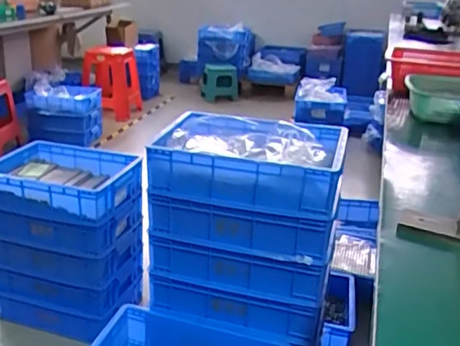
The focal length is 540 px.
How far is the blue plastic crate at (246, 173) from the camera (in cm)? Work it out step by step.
Edge pixels: (145, 150), (343, 170)
True size ≈ 46.2 cm
Apparent size = √((343 - 145)² + (170 - 150)²) = 199 px
Distance = focal length · true size / apparent size = 540 · 46.2 / 199 = 125.4 cm
